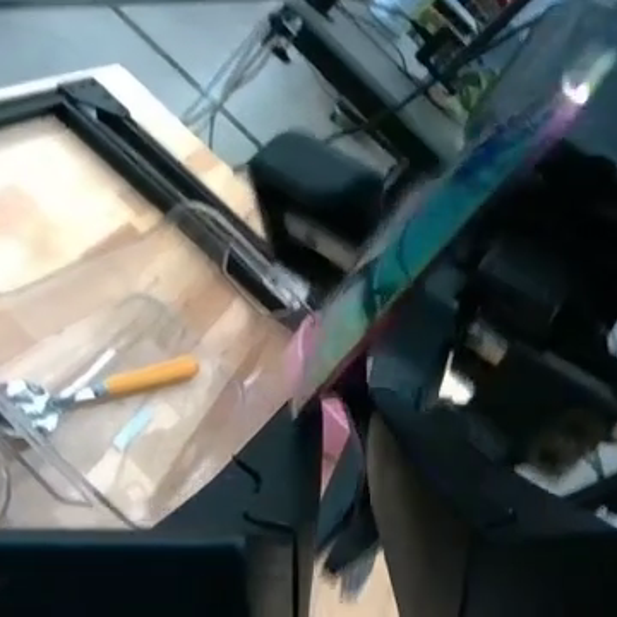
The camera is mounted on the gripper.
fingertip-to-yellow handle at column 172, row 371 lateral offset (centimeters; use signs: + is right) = -11.3
